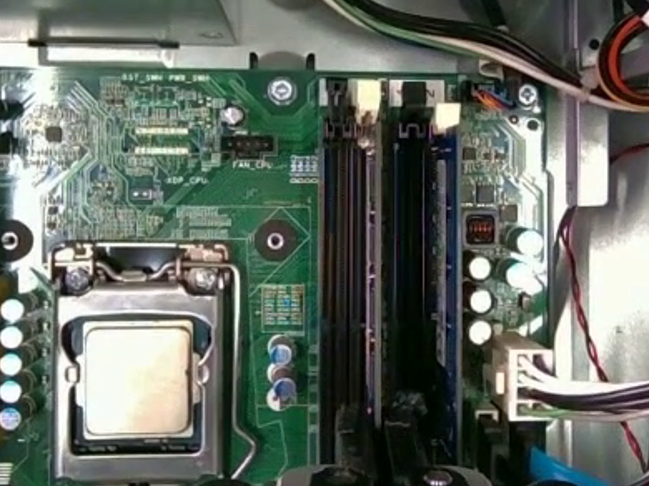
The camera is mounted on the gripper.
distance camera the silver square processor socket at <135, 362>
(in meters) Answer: The silver square processor socket at <135, 362> sits about 0.18 meters away.
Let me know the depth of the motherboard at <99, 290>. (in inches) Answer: Estimated at 7 inches.
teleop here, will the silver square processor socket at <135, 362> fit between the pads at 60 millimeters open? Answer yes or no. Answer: yes
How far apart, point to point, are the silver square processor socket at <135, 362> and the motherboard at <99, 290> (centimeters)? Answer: That's roughly 2 centimeters.
